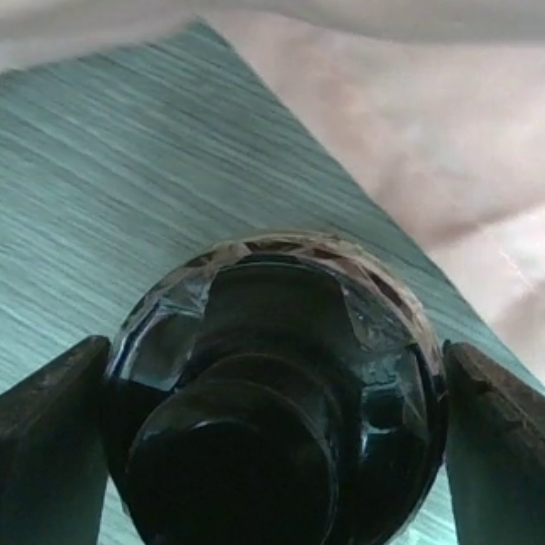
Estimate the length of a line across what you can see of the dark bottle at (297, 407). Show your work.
Real span ≈ 6.0 cm
Endpoints: (101, 432), (444, 389)
Span in the image = √((444 - 101)² + (432 - 389)²) = 346 px
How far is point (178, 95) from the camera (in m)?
0.231
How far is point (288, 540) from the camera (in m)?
0.099
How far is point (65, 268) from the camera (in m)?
0.232
